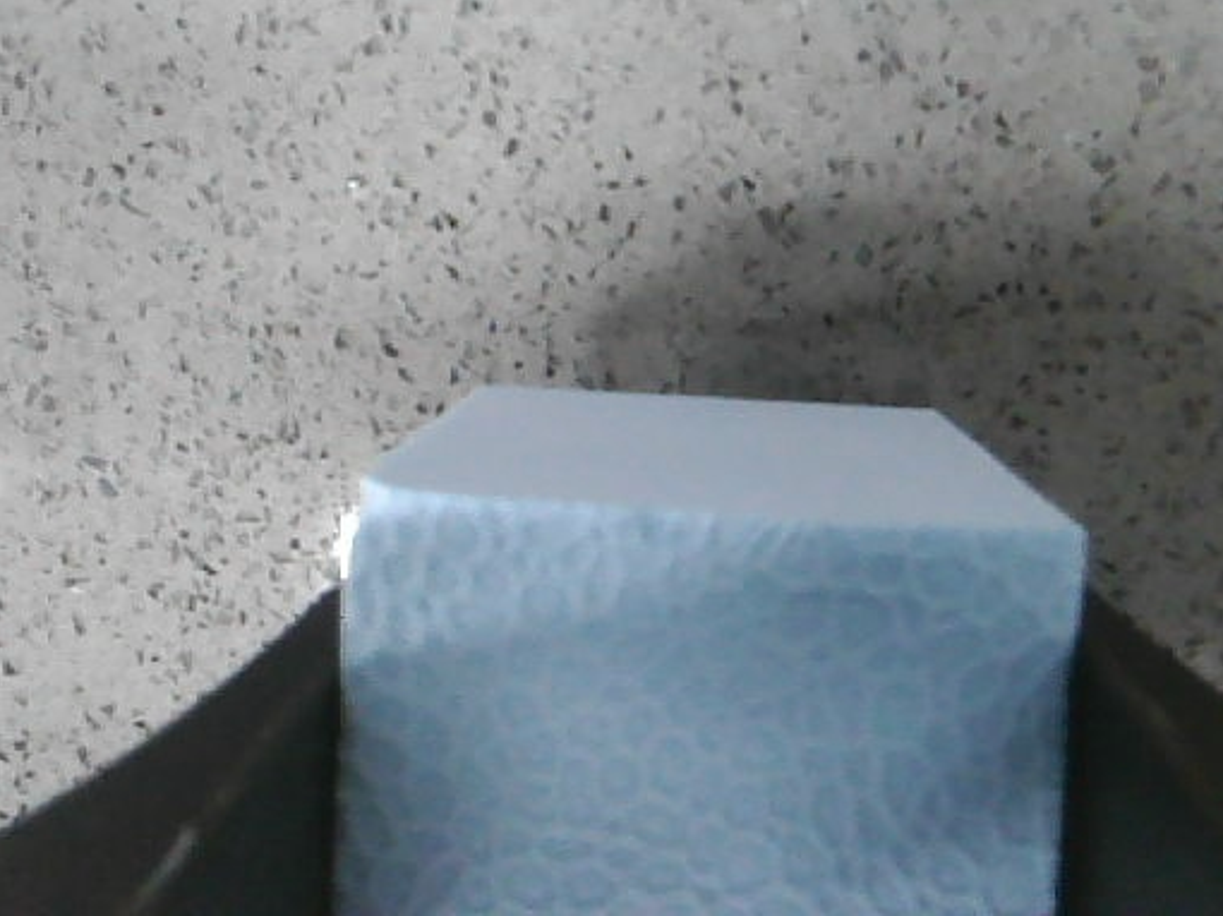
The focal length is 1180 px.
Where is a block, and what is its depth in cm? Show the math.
Location: (691, 653)
Opposite edges: (344, 652), (1070, 652)
Apparent size = 1070 − 344 = 726 px
True size ≈ 5.7 cm
Distance = focal length × true size / apparent size = 1180 × 5.7 / 726 = 9.3 cm
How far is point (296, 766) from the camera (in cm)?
8.4
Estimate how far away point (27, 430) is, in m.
0.186
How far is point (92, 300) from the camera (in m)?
0.183
